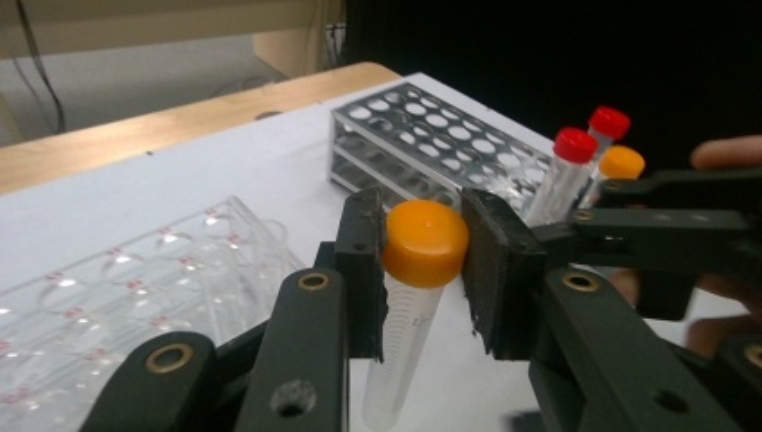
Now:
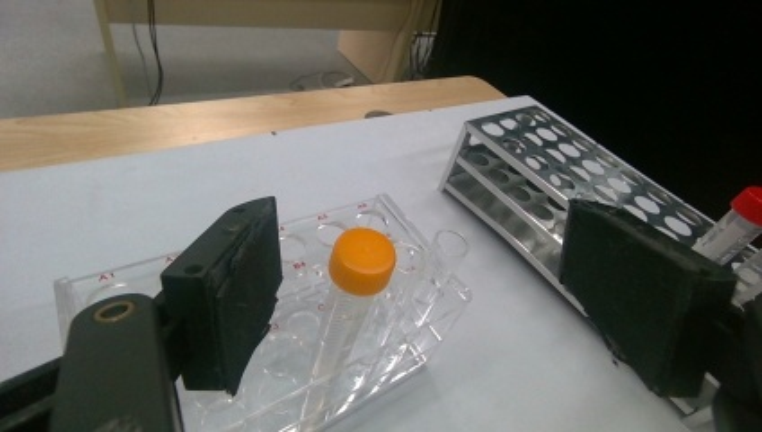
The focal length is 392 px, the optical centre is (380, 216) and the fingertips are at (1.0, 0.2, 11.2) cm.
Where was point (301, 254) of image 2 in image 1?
[138, 273]
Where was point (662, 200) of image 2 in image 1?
[524, 152]
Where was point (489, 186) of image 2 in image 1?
[367, 169]
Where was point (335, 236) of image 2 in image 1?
[179, 248]
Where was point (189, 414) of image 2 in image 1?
out of view
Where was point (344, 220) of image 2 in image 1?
[188, 230]
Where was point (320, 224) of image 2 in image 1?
[165, 238]
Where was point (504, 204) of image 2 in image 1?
[383, 184]
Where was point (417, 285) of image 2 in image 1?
[265, 280]
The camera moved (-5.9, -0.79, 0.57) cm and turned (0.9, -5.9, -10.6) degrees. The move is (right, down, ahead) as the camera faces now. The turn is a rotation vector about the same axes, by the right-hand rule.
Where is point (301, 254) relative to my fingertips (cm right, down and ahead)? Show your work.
Same point in image 1: (138, 273)
Lens distortion: small
With the camera's turn undone = (138, 273) rotated by (-0.9, 5.9, 10.6) degrees = (184, 236)
Shift in x = 184 − 301 = -117 px
Pixels from centre = 184 − 380 = -196 px
Depth = (focal length × move right − pixels from centre × move ahead) ÷ shift = (392 × (-5.9) − (-196) × 0.57) ÷ (-117) = (-2312.8 − (-111.72)) ÷ (-117) = -2201.08 ÷ (-117) = 18.8 cm
Right of the camera = (x − centre x) × depth ÷ focal length = (301 − 380) × 18.8 ÷ 392 = -3.8 cm
Down from the camera = (y − centre y) × depth ÷ focal length = (254 − 216) × 18.8 ÷ 392 = 1.8 cm
From the fingertips = (right, down, depth) − fingertips = (-3.8, 1.8, 18.8) − (1.0, 0.2, 11.2) = (-4.8, 1.6, 7.6) cm
Would closing now pinch that exact spot? no
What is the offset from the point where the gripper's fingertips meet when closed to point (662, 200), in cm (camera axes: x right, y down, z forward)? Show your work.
Same point in image 1: (524, 152)
Lens distortion: small
With the camera's turn undone = (524, 152) rotated by (-0.9, 5.9, 10.6) degrees = (581, 188)
Shift in x = 581 − 662 = -81 px
Pixels from centre = 581 − 380 = 201 px
Depth = (focal length × move right − pixels from centre × move ahead) ÷ shift = (392 × (-5.9) − 201 × 0.57) ÷ (-81) = (-2312.8 − 114.57) ÷ (-81) = -2427.37 ÷ (-81) = 30.0 cm
Right of the camera ≈ 21.8 cm
Down from the camera ≈ -1.2 cm
From the fingertips = (right, down, depth) − fingertips = (21.8, -1.2, 30.0) − (1.0, 0.2, 11.2) = (20.8, -1.4, 18.8) cm
Would closing now pinch that exact spot? no
